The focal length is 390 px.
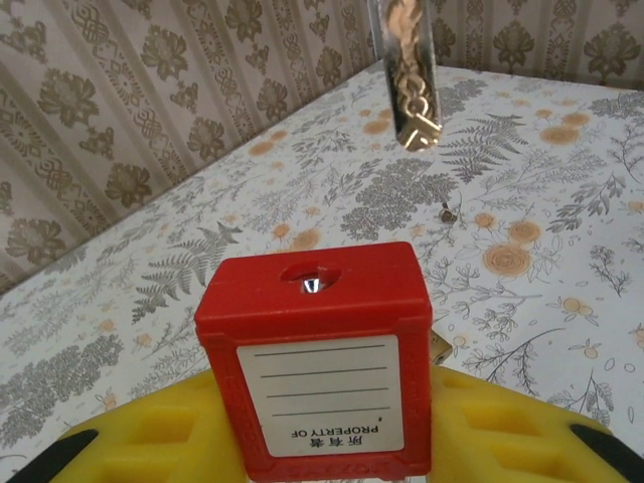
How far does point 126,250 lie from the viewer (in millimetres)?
502

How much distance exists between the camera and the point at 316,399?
2.77 inches

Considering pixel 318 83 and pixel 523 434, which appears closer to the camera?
pixel 523 434

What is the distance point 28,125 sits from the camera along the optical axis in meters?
0.478

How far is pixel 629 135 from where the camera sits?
437mm

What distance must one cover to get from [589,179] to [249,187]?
0.404 metres

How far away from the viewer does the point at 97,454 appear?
0.193ft

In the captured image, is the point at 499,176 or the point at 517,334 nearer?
the point at 517,334

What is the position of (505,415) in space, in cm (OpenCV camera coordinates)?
(3.3, 3.1, 7.0)

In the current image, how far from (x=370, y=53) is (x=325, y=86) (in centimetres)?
13.4

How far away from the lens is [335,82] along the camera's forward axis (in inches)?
30.35

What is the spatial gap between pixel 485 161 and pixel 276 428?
1.497 feet

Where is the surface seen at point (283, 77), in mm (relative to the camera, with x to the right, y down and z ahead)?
(-74, -289, 688)

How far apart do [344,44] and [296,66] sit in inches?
4.80

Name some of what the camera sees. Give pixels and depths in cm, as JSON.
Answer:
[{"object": "key", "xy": [415, 120], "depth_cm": 5.9}, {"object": "red plastic padlock", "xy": [317, 352], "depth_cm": 6.6}]

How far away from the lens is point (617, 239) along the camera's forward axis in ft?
1.119

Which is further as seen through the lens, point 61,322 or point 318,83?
point 318,83

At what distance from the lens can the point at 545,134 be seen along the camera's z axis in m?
0.475
